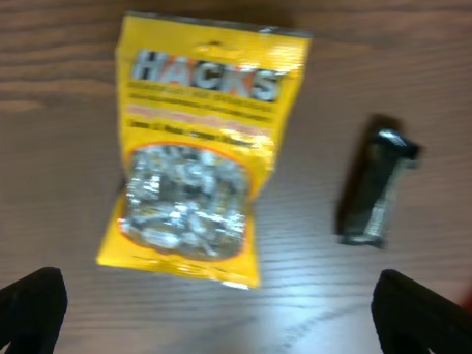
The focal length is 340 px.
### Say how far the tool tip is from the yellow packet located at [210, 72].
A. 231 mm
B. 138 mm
B

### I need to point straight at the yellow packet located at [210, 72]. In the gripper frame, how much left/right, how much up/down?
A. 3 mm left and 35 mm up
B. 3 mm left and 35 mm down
A

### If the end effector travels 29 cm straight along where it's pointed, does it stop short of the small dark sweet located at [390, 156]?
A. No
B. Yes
A

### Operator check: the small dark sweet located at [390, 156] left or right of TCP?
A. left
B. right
B

